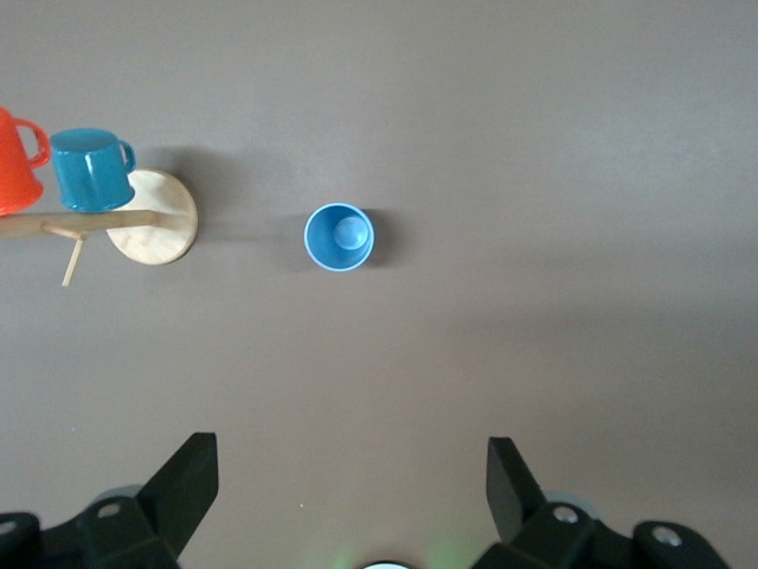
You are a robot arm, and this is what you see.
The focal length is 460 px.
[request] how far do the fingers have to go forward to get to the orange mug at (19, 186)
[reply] 222 mm
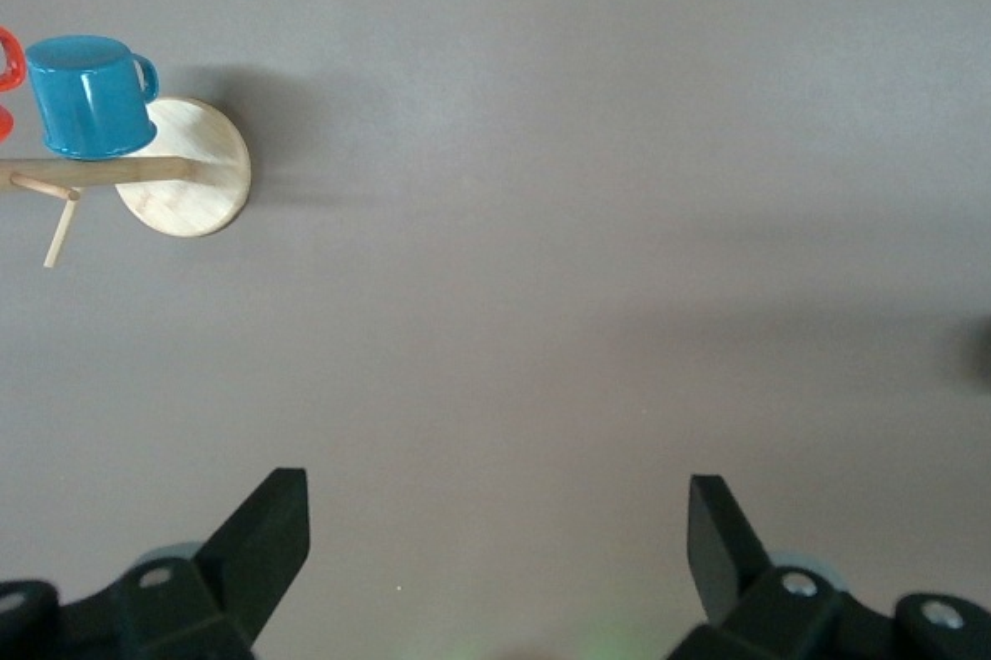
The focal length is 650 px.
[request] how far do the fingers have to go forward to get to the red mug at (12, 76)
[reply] 241 mm
